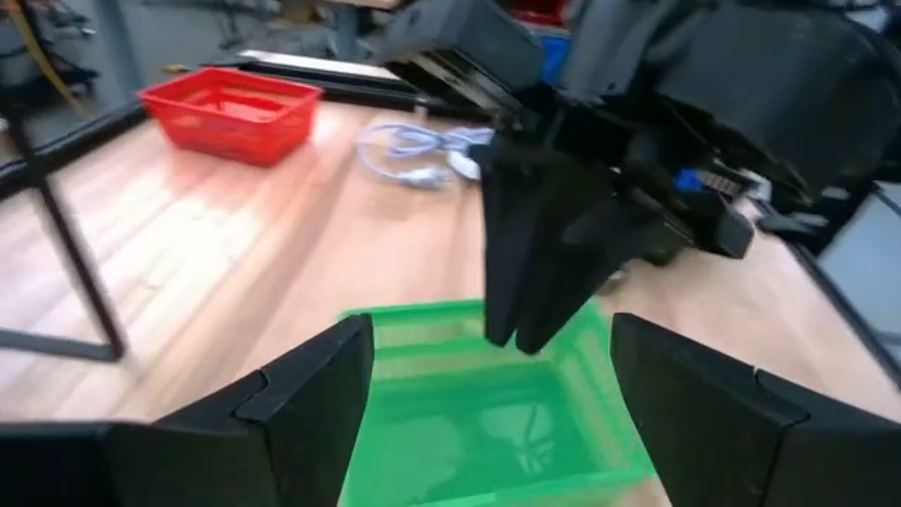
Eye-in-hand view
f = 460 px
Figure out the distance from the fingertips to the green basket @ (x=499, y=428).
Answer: The fingertips are 7.0 in from the green basket @ (x=499, y=428).
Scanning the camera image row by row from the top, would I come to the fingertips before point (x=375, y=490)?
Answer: Yes.
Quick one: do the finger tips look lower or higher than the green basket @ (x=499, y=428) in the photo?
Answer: The finger tips are higher in the photo.
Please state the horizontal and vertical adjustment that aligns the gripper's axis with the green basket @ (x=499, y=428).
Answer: To line the gripper up with the green basket @ (x=499, y=428) in its own frame, it should move 0.6 in right and 5.1 in down.
